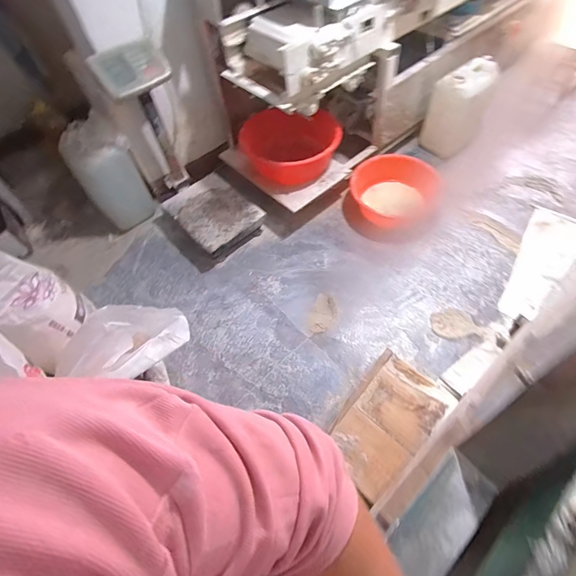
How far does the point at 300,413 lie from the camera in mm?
1384

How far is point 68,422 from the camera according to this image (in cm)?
14.7

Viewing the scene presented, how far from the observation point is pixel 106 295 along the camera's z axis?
173.6 centimetres

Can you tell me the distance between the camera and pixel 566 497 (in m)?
0.479

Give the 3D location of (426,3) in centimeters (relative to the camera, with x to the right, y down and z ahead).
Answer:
(63.0, -129.2, 150.9)

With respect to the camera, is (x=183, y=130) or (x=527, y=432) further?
(x=183, y=130)

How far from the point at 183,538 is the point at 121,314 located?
3.580 ft

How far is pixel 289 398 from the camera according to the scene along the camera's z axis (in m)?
1.421

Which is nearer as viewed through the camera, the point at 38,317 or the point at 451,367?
the point at 38,317

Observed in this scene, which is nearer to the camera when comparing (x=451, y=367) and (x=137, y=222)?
(x=451, y=367)

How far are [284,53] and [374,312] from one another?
3.508 ft

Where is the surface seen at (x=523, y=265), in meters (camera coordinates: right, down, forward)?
(1.119, -0.111, 1.661)

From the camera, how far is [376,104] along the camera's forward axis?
1.722m

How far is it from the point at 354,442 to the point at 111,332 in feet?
2.842

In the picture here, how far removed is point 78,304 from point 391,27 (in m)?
1.659

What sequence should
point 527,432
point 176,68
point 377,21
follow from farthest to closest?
point 176,68 → point 377,21 → point 527,432

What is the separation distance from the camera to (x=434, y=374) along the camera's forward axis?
1443mm

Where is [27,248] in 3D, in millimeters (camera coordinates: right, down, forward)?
(-1320, -212, 1930)

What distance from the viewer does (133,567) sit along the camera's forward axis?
5.66 inches

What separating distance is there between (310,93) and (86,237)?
4.496 ft

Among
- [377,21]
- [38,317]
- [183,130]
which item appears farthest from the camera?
[183,130]

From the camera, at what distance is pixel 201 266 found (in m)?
1.785

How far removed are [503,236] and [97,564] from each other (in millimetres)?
2014
